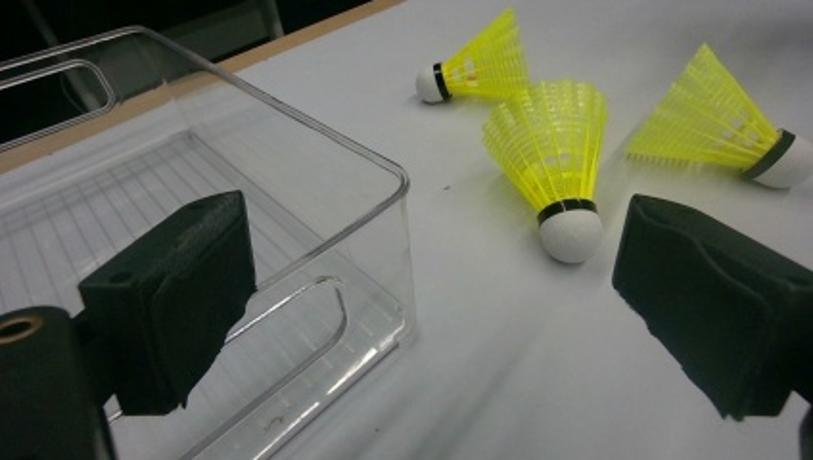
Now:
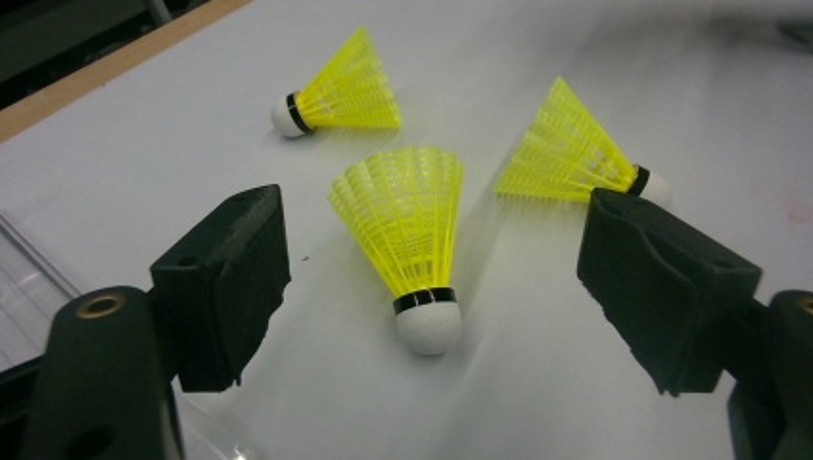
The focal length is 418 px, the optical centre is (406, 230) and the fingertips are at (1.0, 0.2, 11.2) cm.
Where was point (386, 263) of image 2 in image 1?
[537, 177]
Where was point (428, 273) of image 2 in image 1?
[576, 186]
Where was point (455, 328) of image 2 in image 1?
[599, 236]
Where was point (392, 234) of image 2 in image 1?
[546, 151]
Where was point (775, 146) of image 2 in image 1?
out of view
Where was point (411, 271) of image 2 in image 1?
[560, 184]
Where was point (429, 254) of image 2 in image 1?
[578, 172]
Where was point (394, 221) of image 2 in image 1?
[549, 140]
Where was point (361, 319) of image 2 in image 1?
[502, 233]
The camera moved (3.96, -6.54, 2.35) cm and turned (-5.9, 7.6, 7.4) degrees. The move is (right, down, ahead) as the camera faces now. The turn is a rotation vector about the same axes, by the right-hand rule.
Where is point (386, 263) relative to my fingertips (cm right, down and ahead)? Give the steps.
Match in image 1: (537, 177)
Lens distortion: small
Corrected for the turn = (537, 177) rotated by (5.9, -7.6, -7.4) degrees = (470, 122)
Disparity in y = 122 - 263 = -141 px
Pixels from centre = 122 - 230 = -108 px
Depth = (focal length · move down - pixels from centre · move ahead) / disparity = (418 · (-6.54) - (-108) · 2.35) / (-141) = (-2733.72 - (-253.8)) / (-141) = -2479.92 / (-141) = 17.6 cm
Right of the camera = (x - centre x) · depth / focal length = (386 - 406) · 17.6 / 418 = -0.8 cm
Down from the camera = (y - centre y) · depth / focal length = (263 - 230) · 17.6 / 418 = 1.4 cm
From the fingertips = (right, down, depth) - fingertips = (-0.8, 1.4, 17.6) - (1.0, 0.2, 11.2) = (-1.8, 1.2, 6.4) cm
Between the fingers? no
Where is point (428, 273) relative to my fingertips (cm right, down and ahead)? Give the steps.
Match in image 1: (576, 186)
Lens distortion: small
Corrected for the turn = (576, 186) rotated by (5.9, -7.6, -7.4) degrees = (507, 127)
Disparity in y = 127 - 273 = -146 px
Pixels from centre = 127 - 230 = -103 px
Depth = (focal length · move down - pixels from centre · move ahead) / disparity = (418 · (-6.54) - (-103) · 2.35) / (-146) = (-2733.72 - (-242.05)) / (-146) = -2491.67 / (-146) = 17.1 cm
Right of the camera = (x - centre x) · depth / focal length = (428 - 406) · 17.1 / 418 = 0.9 cm
Down from the camera = (y - centre y) · depth / focal length = (273 - 230) · 17.1 / 418 = 1.8 cm
From the fingertips = (right, down, depth) - fingertips = (0.9, 1.8, 17.1) - (1.0, 0.2, 11.2) = (-0.1, 1.6, 5.9) cm
Between the fingers? no
